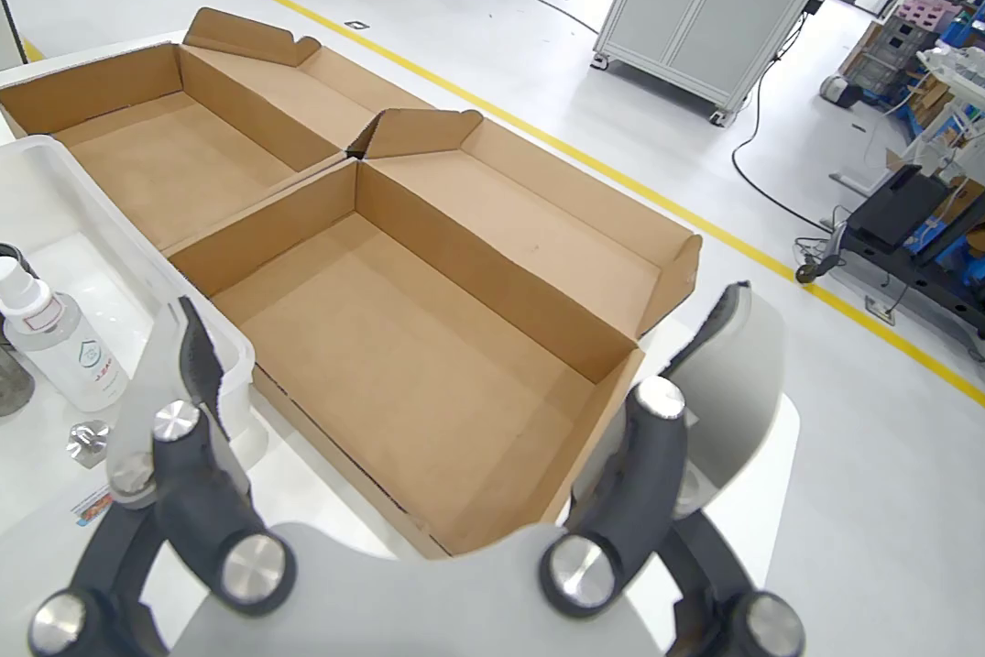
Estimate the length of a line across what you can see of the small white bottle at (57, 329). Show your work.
Physical span ≈ 4.0 cm
Opposite edges: (29, 359), (79, 308)
Span in pixels = √((79 - 29)² + (359 - 308)²) = 71 px
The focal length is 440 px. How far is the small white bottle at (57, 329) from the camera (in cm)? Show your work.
Distance = focal length · physical span / span in pixels = 440 · 4.0 / 71 = 24.8 cm
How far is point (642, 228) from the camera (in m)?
0.53
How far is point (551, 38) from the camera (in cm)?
286.0
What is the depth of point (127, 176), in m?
0.47
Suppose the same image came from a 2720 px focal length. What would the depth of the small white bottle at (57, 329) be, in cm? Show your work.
Distance = focal length · physical span / span in pixels = 2720 · 4.0 / 71 = 153.2 cm
